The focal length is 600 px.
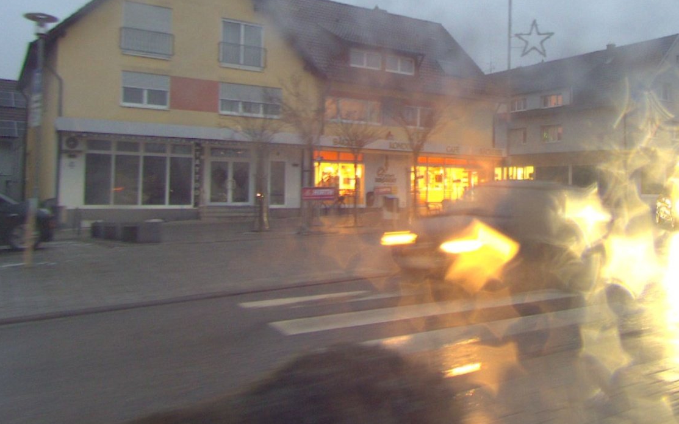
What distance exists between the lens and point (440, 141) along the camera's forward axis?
32162mm

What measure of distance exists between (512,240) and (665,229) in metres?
9.91

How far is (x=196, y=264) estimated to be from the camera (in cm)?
924

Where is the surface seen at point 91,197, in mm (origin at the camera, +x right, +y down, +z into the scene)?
(-10009, -639, 25489)

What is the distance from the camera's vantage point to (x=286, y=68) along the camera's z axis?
28.9 meters

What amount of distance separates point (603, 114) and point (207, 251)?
131 ft

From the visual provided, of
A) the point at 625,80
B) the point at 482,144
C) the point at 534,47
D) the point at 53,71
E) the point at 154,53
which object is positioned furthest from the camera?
the point at 625,80

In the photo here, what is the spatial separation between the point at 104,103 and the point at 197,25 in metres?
5.20

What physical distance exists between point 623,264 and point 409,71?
24.8 meters

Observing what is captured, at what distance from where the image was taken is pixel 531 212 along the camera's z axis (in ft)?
26.3

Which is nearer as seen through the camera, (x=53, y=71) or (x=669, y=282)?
(x=669, y=282)

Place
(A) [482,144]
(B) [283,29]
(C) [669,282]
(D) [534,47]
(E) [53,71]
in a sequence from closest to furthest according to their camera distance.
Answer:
1. (C) [669,282]
2. (D) [534,47]
3. (E) [53,71]
4. (B) [283,29]
5. (A) [482,144]

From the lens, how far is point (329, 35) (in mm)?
32177

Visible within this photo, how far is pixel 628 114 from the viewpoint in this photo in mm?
41208

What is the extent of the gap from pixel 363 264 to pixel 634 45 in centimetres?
4459

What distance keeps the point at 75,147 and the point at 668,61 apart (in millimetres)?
40392

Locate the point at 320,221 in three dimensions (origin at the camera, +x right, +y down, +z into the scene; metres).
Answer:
(-0.47, 0.22, 15.81)

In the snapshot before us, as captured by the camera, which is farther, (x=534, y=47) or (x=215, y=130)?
(x=215, y=130)

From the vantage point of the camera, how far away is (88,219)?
68.1 ft

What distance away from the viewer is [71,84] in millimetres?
24498

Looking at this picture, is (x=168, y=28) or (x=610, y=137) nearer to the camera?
(x=168, y=28)

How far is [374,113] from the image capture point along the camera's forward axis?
105 feet

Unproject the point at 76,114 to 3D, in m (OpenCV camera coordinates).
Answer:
(-9.90, -3.60, 23.52)
